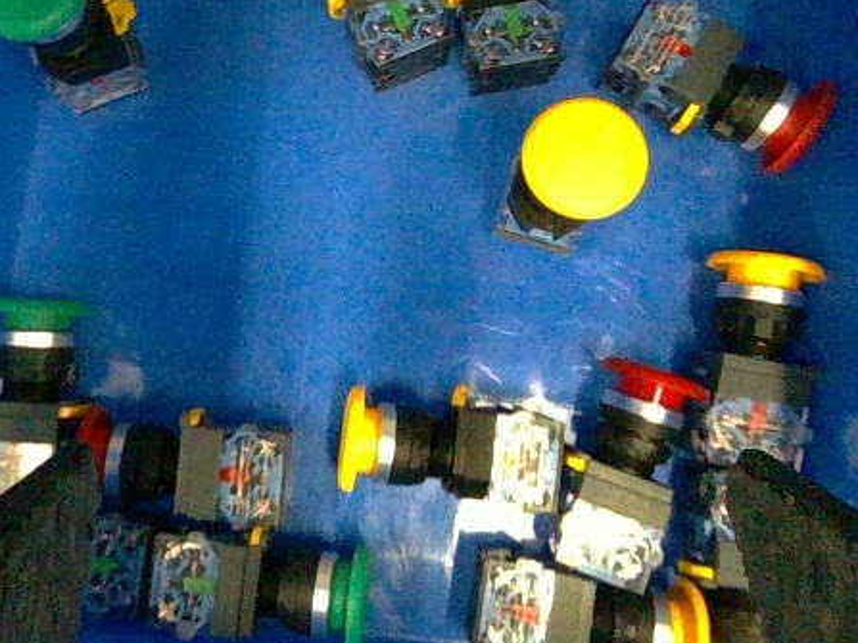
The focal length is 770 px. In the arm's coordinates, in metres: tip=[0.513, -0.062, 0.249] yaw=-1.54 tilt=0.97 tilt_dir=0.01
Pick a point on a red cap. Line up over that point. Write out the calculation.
Red cap: at (801, 123)
Where the gripper would land: (334, 584)
Offset right in the image ≈ 0.159 m
Offset up in the image ≈ 0.149 m
Image right, in the arm's axes = (cos(yaw), sin(yaw)) = (cos(-1.54), sin(-1.54)) = (0.031, -1.000)
Image up, in the arm's axes = (-sin(yaw), cos(yaw)) = (1.000, 0.031)
Move = offset right · image right + offset up · image up = 0.159 · (0.031, -1.000) + 0.149 · (1.000, 0.031) = (0.154, -0.154) m
New position = tip + move = (0.513, -0.062) + (0.154, -0.154) = (0.667, -0.216) m
Distance to move = √(0.154² + (-0.154)²) = 0.218 m
Lined up to begin with (within 0.02 m)? 0.218 ≥ 0.02, so no
